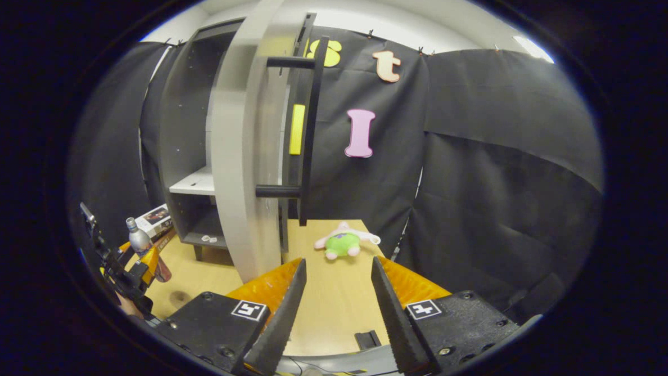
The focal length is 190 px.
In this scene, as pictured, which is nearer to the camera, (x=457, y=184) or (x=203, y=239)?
(x=203, y=239)

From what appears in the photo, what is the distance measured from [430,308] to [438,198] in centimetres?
99.8

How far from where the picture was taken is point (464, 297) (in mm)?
61

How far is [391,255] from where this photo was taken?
116.5 centimetres

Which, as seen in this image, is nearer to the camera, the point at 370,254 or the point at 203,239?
the point at 203,239

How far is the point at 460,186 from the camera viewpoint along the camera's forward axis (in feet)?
2.54

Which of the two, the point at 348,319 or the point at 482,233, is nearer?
the point at 348,319

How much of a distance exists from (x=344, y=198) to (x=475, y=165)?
75.3 cm

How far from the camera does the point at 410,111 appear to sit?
93.3cm

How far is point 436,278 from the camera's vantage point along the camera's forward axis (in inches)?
33.11

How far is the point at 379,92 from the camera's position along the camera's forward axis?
2.958 feet

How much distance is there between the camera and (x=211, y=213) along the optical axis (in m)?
0.53

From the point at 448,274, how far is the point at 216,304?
1.14 m

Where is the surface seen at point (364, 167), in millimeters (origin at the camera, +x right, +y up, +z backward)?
(167, 129, -983)

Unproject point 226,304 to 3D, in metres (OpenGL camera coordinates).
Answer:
(-0.056, -0.068, -0.062)

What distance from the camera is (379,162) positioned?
3.223 ft

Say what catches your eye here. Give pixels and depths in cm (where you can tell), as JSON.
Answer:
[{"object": "bottle", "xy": [138, 237]}, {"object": "wooden table", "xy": [333, 287], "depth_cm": 47.2}]

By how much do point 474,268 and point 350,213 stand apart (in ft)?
2.72
